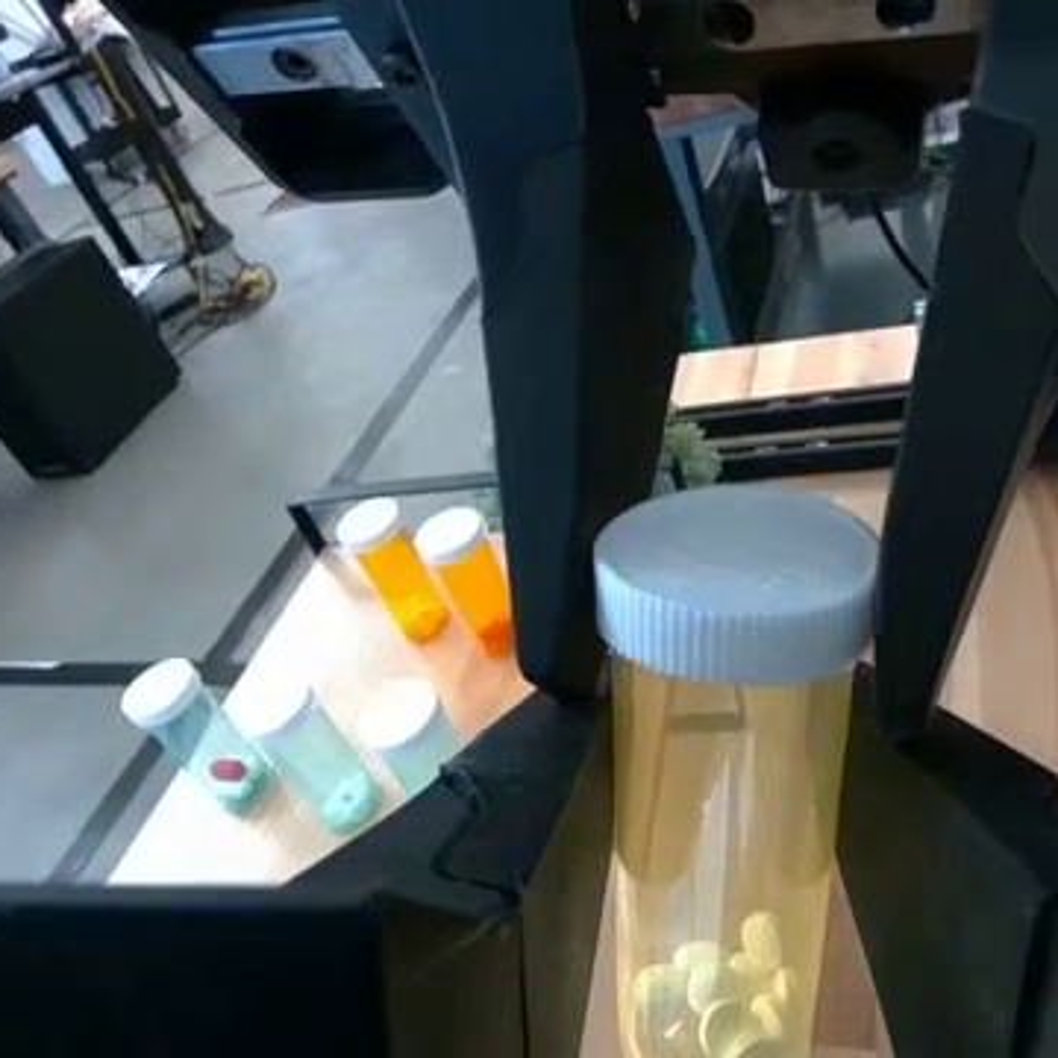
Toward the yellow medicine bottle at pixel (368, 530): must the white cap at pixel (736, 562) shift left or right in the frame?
left
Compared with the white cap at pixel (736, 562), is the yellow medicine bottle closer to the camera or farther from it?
farther
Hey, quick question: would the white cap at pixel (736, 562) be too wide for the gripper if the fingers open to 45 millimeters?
no
